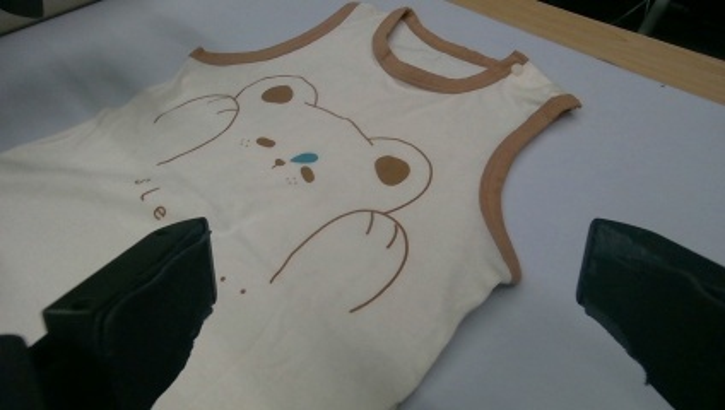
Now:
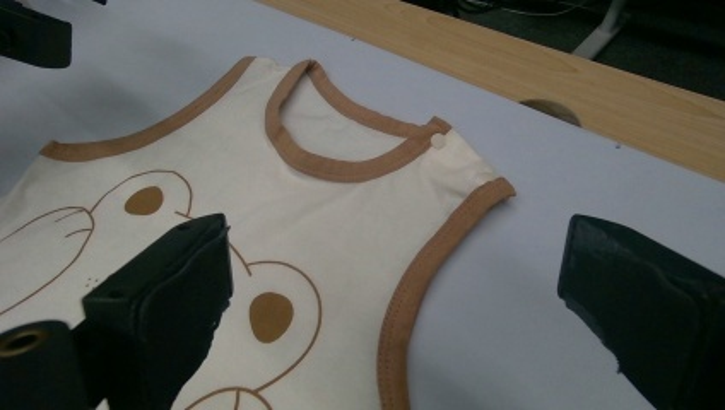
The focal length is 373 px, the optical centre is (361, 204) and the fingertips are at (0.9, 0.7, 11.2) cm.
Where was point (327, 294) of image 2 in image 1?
[434, 160]
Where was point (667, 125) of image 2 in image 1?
[703, 82]
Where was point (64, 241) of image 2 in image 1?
[217, 116]
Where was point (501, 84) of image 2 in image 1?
[562, 44]
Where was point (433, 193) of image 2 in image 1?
[514, 103]
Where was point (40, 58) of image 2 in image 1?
out of view
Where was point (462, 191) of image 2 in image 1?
[538, 101]
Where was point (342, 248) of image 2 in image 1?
[444, 133]
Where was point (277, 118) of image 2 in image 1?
[385, 45]
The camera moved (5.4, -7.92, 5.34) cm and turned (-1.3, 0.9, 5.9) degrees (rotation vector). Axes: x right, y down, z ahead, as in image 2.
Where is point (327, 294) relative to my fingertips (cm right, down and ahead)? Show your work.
Same point in image 1: (434, 160)
Lens distortion: small
Without the rotation = (434, 160) rotated by (1.3, -0.9, -5.9) degrees = (423, 145)
Disparity in y = 145 - 294 = -149 px
Pixels from centre = 145 - 204 = -59 px
Depth = (focal length * move down - pixels from centre * move ahead) / disparity = (373 * (-7.92) - (-59) * 5.34) / (-149) = (-2954.16 - (-315.06)) / (-149) = -2639.1 / (-149) = 17.7 cm
Right of the camera = (x - centre x) * depth / focal length = (327 - 361) * 17.7 / 373 = -1.6 cm
Down from the camera = (y - centre y) * depth / focal length = (294 - 204) * 17.7 / 373 = 4.3 cm
Offset = (right, down, depth) - fingertips = (-1.6, 4.3, 17.7) - (0.9, 0.7, 11.2) = (-2.5, 3.6, 6.5) cm
Would the fingertips close on that exact spot? no
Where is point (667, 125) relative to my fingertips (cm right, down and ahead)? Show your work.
Same point in image 1: (703, 82)
Lens distortion: small
Without the rotation = (703, 82) rotated by (1.3, -0.9, -5.9) degrees = (681, 40)
Disparity in y = 40 - 125 = -85 px
Pixels from centre = 40 - 204 = -164 px
Depth = (focal length * move down - pixels from centre * move ahead) / disparity = (373 * (-7.92) - (-164) * 5.34) / (-85) = (-2954.16 - (-875.76)) / (-85) = -2078.4 / (-85) = 24.5 cm
Right of the camera: about 20.3 cm
Down from the camera: about -5.2 cm
Offset = (right, down, depth) - fingertips = (20.3, -5.2, 24.5) - (0.9, 0.7, 11.2) = (19.4, -5.9, 13.3) cm
Would the fingertips close on that exact spot? no
